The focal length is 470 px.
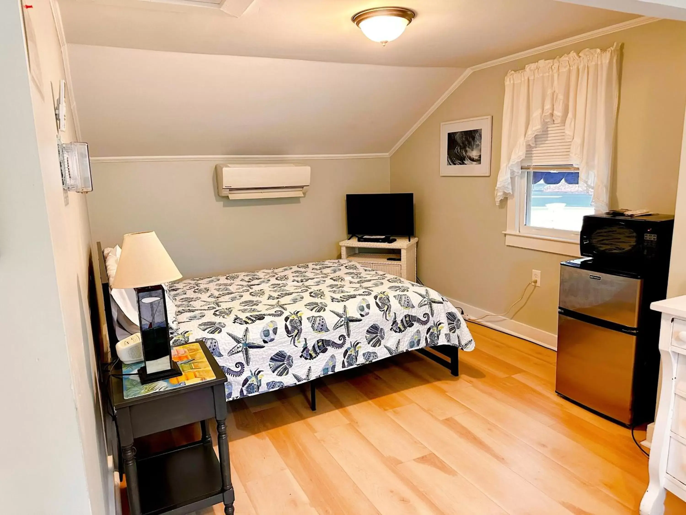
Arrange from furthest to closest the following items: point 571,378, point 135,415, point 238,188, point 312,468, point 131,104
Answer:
1. point 238,188
2. point 131,104
3. point 571,378
4. point 312,468
5. point 135,415

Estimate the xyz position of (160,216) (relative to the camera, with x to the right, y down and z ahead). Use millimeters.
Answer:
(-1583, -358, 4078)

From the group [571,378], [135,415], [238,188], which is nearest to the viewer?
[135,415]

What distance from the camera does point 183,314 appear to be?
9.09 ft

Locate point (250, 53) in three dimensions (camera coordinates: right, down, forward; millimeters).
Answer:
(-610, -1340, 3096)

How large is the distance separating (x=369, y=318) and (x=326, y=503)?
1102 millimetres

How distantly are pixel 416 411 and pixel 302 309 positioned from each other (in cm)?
90

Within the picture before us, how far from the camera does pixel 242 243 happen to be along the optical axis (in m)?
4.47

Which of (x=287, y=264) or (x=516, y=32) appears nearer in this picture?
(x=516, y=32)

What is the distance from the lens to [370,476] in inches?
86.7

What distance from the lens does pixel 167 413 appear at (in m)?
1.80

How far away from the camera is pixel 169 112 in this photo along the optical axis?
11.6 feet

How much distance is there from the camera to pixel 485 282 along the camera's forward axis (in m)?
4.10

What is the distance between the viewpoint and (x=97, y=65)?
294 centimetres

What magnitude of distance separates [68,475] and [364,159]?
432 cm

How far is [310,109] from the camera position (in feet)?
13.0

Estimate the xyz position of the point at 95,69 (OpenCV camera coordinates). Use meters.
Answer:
(-1.56, -1.18, 2.96)

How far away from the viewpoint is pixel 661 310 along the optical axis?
1794 millimetres

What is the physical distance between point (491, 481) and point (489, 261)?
2.19m

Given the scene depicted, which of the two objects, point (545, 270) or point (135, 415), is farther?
point (545, 270)

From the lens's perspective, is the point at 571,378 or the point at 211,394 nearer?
the point at 211,394

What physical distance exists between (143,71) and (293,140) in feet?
5.09

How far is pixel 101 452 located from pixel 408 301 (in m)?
1.92
